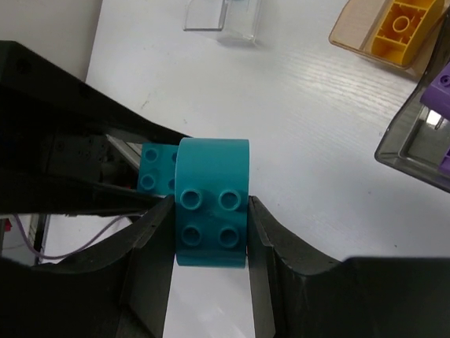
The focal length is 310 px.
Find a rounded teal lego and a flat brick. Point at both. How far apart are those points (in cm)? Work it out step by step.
Rounded teal lego: at (210, 211), depth ≈ 12.9 cm
Flat brick: at (154, 169), depth ≈ 18.7 cm
Offset in the image plane ≈ 4.0 cm
Depth offset = 18.7 - 12.9 = 5.8 cm
Straight-line distance = sqrt(offset in the image plane^2 + depth offset^2) = sqrt(4.0^2 + 5.8^2) = 7.0 cm
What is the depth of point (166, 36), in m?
0.553
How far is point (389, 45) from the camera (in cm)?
27.8
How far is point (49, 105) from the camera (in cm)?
16.1
